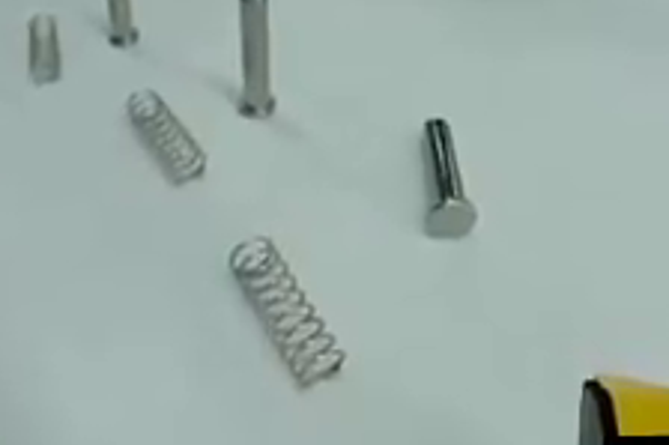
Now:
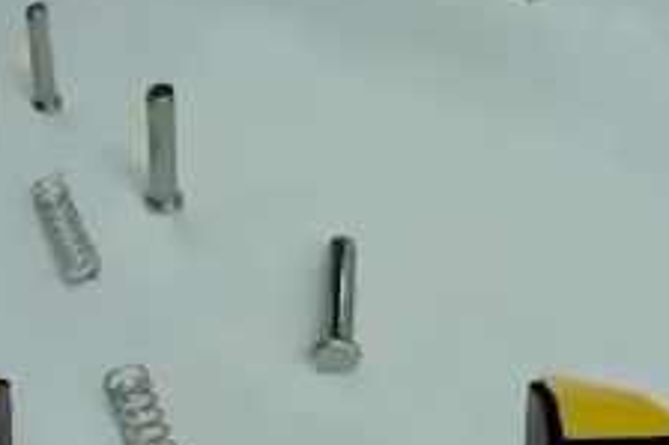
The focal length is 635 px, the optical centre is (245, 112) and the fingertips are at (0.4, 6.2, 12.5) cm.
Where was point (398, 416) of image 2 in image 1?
[514, 280]
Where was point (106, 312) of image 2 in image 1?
[217, 203]
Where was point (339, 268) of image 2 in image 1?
[439, 144]
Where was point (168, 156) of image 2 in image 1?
[261, 60]
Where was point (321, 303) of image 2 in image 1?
[428, 172]
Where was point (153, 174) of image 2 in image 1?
[247, 79]
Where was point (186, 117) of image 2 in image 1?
[274, 25]
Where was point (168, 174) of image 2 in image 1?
[261, 79]
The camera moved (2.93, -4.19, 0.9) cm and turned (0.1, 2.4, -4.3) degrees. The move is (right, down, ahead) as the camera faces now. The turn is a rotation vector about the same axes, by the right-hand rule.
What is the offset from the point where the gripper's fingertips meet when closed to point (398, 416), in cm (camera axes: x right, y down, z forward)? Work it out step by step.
Same point in image 1: (514, 280)
Lens distortion: too large to triangulate
Depth: about 19.5 cm
Right of the camera: about 5.2 cm
Down from the camera: about 10.4 cm
From the fingertips = (right, down, depth) - fingertips = (5.2, 10.4, 19.5) - (0.4, 6.2, 12.5) = (4.8, 4.2, 7.0) cm
Between the fingers? no
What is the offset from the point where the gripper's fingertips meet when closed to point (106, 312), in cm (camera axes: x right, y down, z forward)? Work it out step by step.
Same point in image 1: (217, 203)
Lens distortion: too large to triangulate
Depth: about 22.6 cm
Right of the camera: about -5.2 cm
Down from the camera: about 7.5 cm
From the fingertips = (right, down, depth) - fingertips = (-5.2, 7.5, 22.6) - (0.4, 6.2, 12.5) = (-5.6, 1.3, 10.1) cm
Between the fingers? no
